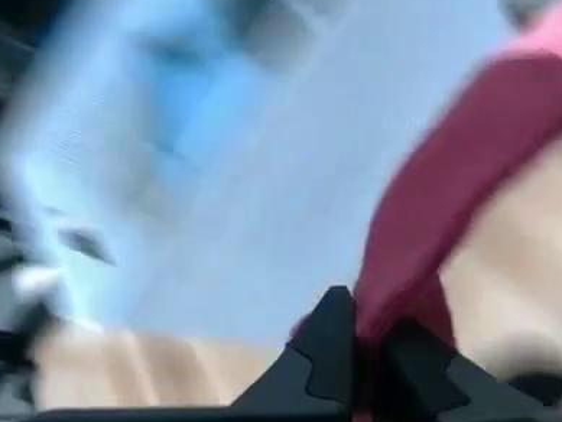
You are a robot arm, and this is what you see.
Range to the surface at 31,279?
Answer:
784 millimetres.
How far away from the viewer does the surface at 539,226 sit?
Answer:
327 millimetres.
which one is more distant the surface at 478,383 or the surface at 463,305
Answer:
The surface at 463,305.
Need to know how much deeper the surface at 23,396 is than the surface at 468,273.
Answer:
347 millimetres.
